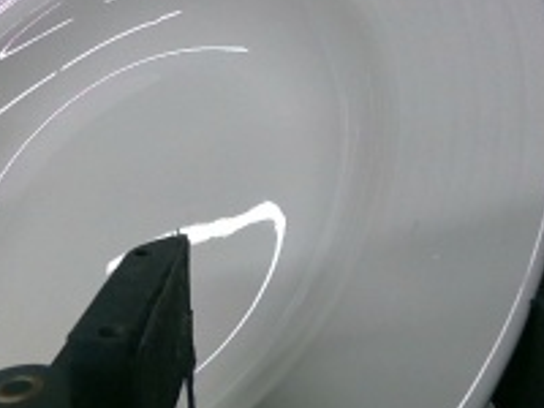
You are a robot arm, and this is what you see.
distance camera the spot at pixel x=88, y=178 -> approx. 17.9 centimetres
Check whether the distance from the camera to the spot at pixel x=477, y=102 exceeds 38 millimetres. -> yes
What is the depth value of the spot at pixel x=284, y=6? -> approx. 15.3 centimetres
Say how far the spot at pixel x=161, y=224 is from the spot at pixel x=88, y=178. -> approx. 3.3 centimetres
